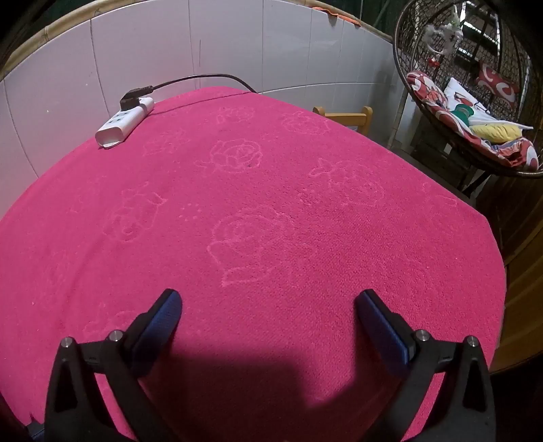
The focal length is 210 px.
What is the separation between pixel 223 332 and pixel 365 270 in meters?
0.092

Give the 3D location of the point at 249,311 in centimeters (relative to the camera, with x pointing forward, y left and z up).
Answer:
(10.7, 1.1, -4.4)

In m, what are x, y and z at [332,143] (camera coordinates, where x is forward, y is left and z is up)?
(0.203, -0.067, 0.092)

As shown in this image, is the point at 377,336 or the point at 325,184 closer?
the point at 377,336

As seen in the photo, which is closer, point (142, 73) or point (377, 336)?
point (377, 336)

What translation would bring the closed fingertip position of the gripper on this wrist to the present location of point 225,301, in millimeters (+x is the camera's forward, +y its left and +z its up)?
(-19, 25, -3)

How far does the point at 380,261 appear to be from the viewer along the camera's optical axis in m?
0.124

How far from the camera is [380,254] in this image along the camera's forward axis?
0.417 feet

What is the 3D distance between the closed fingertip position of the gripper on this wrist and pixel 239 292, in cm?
2.4

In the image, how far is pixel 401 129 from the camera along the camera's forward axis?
4.193 feet

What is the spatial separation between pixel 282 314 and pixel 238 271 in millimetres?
36

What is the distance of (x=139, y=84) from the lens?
26.6 cm

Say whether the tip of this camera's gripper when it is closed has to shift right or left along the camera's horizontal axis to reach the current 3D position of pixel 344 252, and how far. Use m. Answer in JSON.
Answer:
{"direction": "right", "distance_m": 0.047}

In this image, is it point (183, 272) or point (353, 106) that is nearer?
point (183, 272)

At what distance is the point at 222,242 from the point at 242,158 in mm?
91

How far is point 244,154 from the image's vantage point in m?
0.189

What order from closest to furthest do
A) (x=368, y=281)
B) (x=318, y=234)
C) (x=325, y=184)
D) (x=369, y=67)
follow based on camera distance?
(x=368, y=281), (x=318, y=234), (x=325, y=184), (x=369, y=67)

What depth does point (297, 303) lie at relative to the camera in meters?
0.110

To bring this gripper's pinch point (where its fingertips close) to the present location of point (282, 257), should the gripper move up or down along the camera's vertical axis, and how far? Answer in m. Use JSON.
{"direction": "up", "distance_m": 0.019}

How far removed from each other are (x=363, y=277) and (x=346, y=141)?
0.517 feet

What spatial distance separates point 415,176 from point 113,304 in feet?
0.941

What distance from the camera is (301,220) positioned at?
0.143 meters

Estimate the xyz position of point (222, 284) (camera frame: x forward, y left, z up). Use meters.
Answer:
(0.116, 0.027, -0.031)

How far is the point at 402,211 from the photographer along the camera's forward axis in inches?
5.85

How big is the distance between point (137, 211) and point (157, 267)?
0.202ft

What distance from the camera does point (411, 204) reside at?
0.154 m

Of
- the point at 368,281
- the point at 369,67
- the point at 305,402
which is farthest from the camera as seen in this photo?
the point at 369,67
